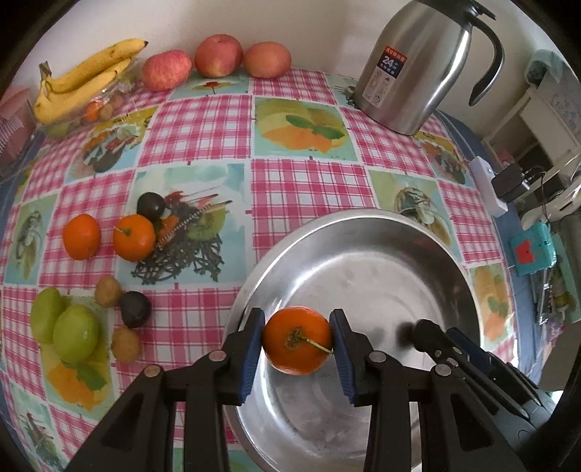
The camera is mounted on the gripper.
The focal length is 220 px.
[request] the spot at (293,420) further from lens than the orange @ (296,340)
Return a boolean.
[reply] true
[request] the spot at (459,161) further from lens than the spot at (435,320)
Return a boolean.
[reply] true
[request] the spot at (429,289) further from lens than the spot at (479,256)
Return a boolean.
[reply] false
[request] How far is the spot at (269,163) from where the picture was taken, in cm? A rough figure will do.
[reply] 20 centimetres
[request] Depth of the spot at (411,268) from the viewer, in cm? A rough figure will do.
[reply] 19 centimetres
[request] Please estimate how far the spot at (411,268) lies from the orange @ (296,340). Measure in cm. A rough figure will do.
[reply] 15 centimetres
